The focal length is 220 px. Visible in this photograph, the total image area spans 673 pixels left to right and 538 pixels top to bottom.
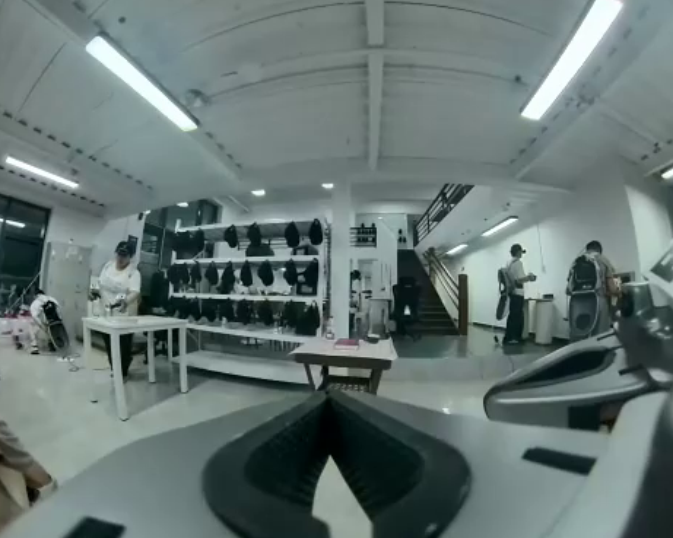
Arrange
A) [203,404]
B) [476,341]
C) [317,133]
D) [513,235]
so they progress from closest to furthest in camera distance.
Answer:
[203,404], [317,133], [476,341], [513,235]

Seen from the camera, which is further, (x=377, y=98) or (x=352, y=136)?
(x=352, y=136)

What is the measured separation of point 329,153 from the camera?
2.665 metres

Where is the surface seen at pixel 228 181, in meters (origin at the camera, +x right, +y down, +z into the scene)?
(-1.611, -1.343, 2.999)

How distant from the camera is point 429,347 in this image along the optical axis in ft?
9.934

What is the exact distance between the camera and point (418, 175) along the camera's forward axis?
2.715 metres

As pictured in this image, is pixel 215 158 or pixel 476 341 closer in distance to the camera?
pixel 215 158

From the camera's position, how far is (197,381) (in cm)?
199.9

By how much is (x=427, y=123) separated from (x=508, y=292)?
299.4cm

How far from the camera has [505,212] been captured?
3888mm

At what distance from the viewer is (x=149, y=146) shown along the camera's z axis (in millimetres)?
2052

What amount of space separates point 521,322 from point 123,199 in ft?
24.182

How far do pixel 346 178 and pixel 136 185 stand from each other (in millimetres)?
3554

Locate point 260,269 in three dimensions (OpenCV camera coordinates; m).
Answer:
(-0.760, -0.003, 2.131)

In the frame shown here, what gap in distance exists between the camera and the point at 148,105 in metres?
1.477

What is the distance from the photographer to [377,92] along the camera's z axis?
1535mm

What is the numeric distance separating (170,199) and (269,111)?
2533mm

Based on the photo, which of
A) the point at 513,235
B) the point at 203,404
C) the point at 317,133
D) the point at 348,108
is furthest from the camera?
the point at 513,235

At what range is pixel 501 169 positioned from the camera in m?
2.574

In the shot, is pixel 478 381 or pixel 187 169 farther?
pixel 187 169

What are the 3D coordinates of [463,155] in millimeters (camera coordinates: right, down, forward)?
(1646, -1480, 2499)

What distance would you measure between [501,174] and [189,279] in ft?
14.040

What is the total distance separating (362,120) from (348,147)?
486mm
